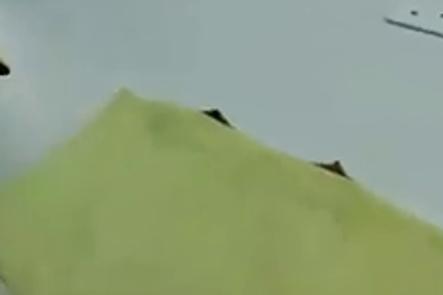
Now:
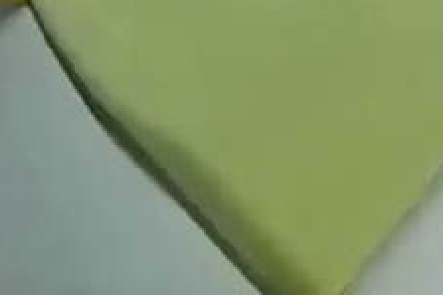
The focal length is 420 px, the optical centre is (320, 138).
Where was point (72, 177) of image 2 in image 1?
out of view
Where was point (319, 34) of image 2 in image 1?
out of view
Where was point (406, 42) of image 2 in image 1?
out of view
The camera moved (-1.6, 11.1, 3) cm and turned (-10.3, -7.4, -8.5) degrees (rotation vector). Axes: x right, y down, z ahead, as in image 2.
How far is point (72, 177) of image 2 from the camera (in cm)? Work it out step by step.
In image 1: out of view, so can't triangulate
Estimated depth ≈ 17.0 cm
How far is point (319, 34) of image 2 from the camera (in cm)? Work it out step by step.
In image 1: out of view, so can't triangulate
Estimated depth ≈ 20.0 cm
